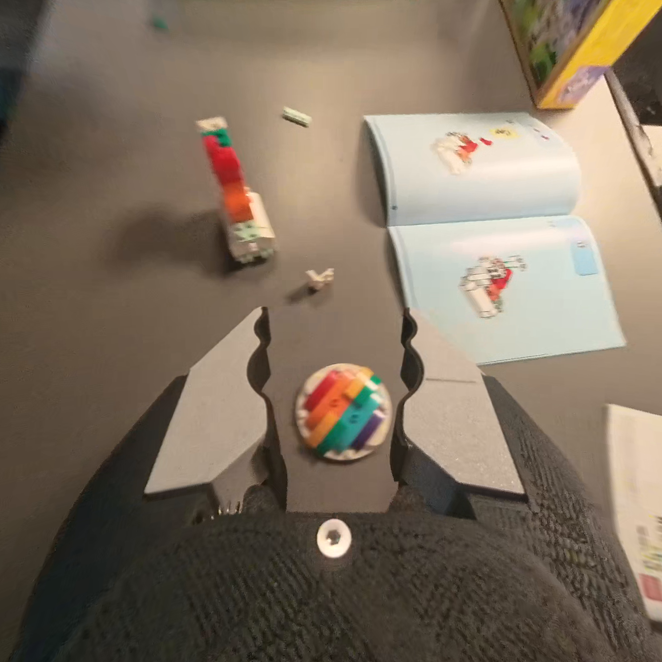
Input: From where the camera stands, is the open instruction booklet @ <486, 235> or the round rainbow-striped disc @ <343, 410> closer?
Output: the round rainbow-striped disc
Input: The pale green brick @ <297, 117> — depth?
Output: roughly 27.2 centimetres
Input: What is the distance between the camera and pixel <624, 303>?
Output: roughly 24.0 centimetres
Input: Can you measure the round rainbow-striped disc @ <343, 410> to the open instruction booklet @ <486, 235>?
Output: roughly 18.9 centimetres
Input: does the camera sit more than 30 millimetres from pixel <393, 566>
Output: yes
